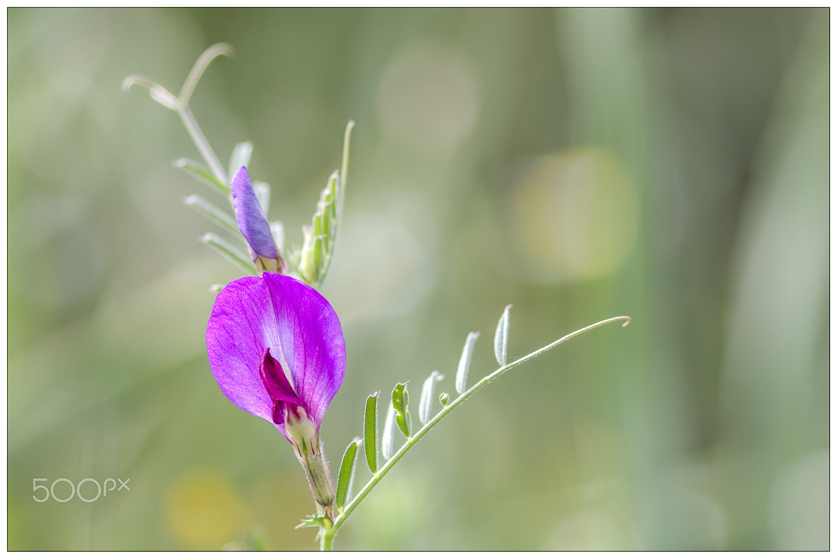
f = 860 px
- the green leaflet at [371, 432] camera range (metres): 0.113
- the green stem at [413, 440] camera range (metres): 0.110
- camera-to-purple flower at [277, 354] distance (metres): 0.109
